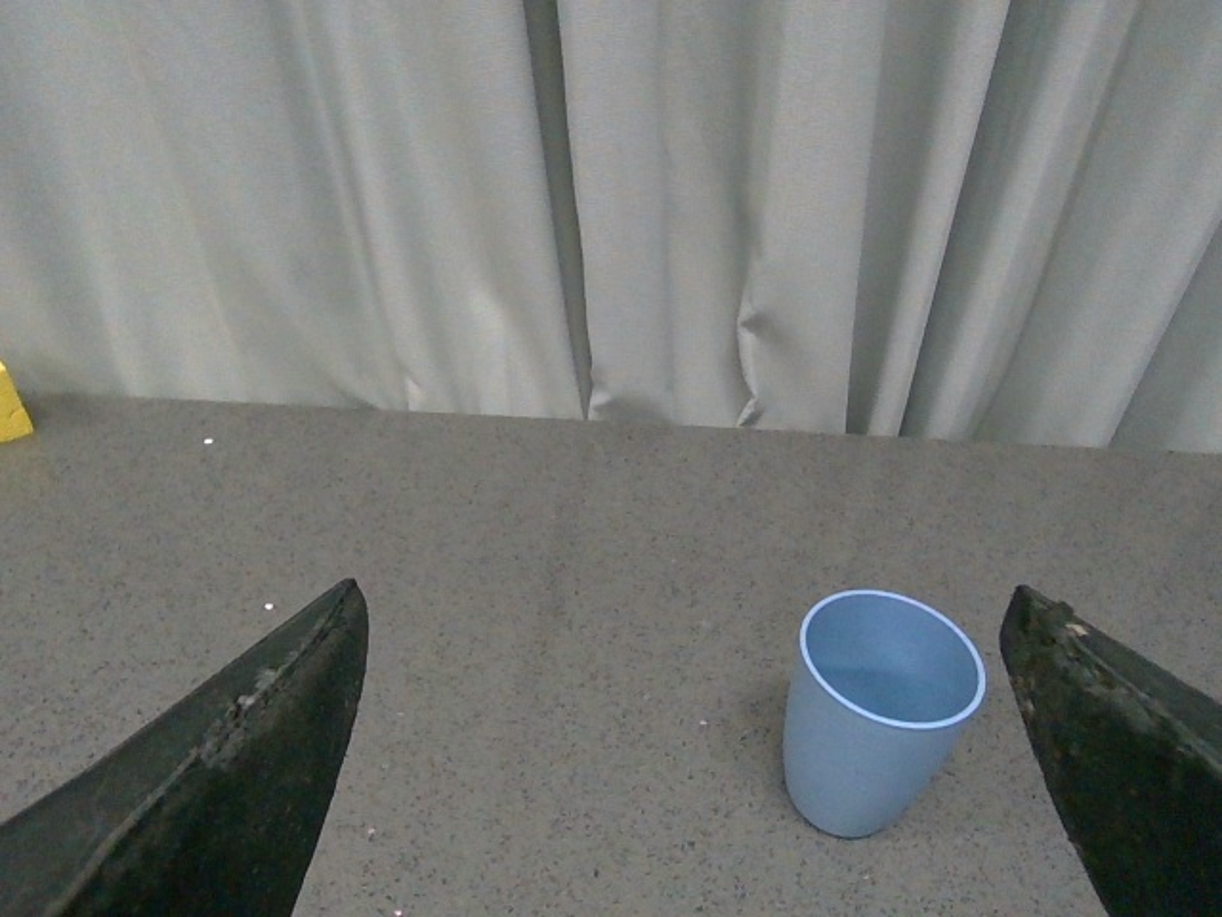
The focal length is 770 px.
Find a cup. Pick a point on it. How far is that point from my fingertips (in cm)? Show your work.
Where the fingertips would meet: at (687, 608), depth ≈ 10.2 cm
Cup: at (888, 679), depth ≈ 37.2 cm
Forward = object depth - fingertip depth = 37.2 - 10.2 = 27.0 cm
Right of the fingertips ≈ 12.6 cm
Down from the fingertips ≈ 8.4 cm
Total distance = sqrt(forward^2 + right^2 + down^2) = sqrt(27.0^2 + 12.6^2 + 8.4^2) = 31.0 cm
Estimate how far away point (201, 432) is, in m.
0.64
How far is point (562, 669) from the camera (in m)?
0.45
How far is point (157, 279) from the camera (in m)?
0.61
